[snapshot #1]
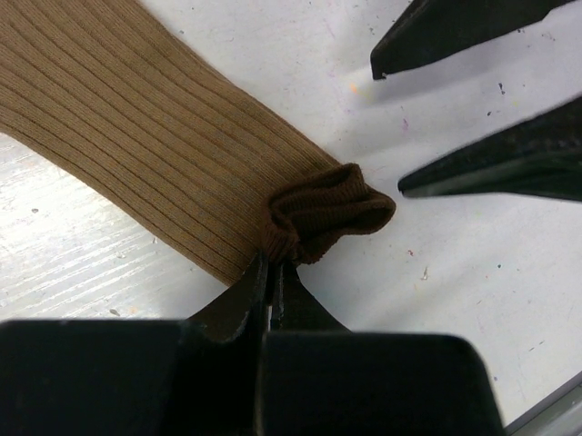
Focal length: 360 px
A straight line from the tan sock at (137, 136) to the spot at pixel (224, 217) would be 0.05 m long.
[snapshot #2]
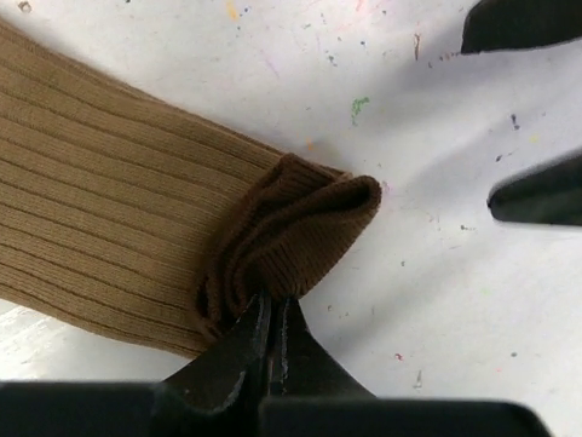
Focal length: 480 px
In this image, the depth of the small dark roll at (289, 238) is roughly 0.14 m.
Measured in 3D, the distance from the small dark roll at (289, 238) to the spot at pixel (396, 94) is 0.07 m.
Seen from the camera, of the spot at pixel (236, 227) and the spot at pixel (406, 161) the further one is the spot at pixel (406, 161).
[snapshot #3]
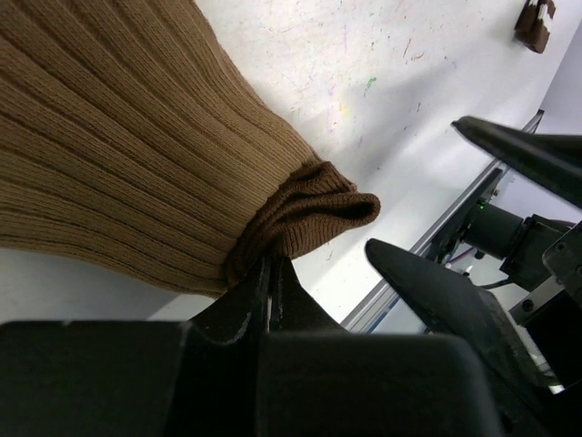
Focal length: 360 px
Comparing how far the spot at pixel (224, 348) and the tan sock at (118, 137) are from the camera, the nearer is the spot at pixel (224, 348).
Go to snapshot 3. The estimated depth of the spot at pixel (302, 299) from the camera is 0.10 m.
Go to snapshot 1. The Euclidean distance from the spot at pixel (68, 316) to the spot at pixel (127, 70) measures 0.10 m.
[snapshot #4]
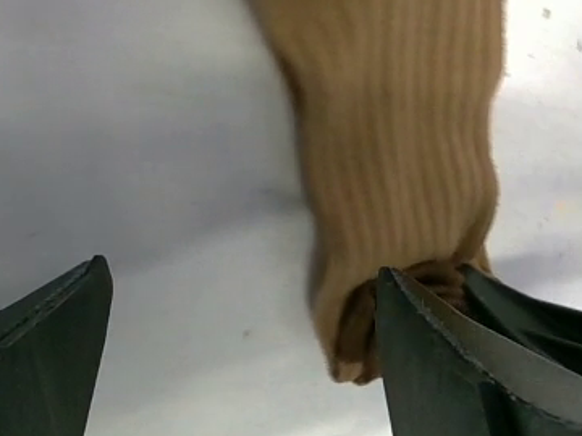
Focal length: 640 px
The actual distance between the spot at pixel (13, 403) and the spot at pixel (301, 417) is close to 0.16 m.
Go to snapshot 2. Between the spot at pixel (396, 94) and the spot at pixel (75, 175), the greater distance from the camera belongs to the spot at pixel (396, 94).
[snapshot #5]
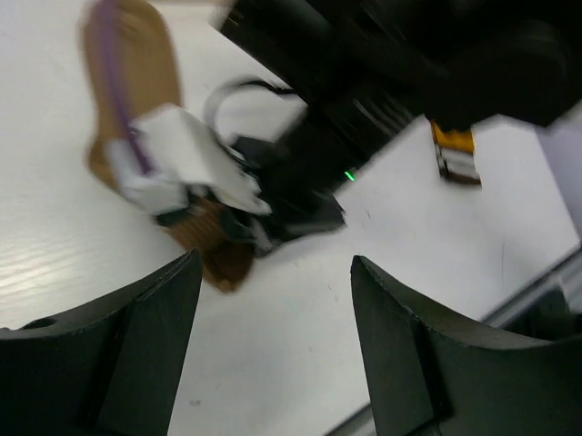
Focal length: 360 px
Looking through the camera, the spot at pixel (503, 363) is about 0.04 m away.
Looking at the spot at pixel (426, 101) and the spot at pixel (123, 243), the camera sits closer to the spot at pixel (426, 101).
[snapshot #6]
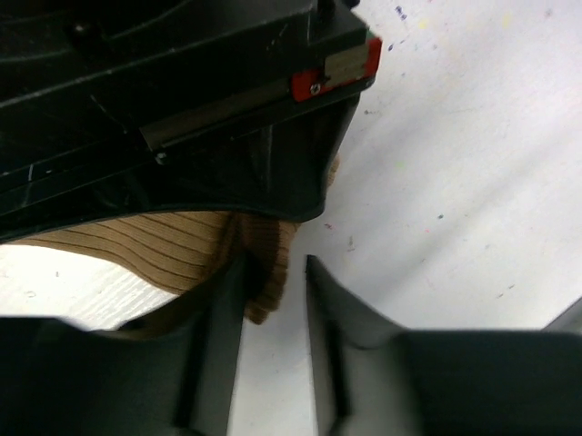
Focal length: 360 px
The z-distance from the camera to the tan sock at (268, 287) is 0.14 m.
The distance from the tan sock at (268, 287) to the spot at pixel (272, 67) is 0.10 m.
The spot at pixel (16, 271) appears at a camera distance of 0.15 m.
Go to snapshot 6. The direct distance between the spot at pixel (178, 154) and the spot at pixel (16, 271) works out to 0.13 m.
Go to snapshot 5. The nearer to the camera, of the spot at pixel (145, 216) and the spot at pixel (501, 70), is the spot at pixel (501, 70).
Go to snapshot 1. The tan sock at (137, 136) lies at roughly 0.15 m from the camera.
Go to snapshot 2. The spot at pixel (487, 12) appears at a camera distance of 0.12 m.
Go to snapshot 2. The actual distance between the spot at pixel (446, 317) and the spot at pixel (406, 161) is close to 0.06 m.
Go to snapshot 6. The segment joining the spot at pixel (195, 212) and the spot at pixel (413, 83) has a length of 0.12 m.
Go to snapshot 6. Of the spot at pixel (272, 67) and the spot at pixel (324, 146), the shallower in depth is the spot at pixel (272, 67).
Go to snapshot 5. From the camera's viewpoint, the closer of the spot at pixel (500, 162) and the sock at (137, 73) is the sock at (137, 73).
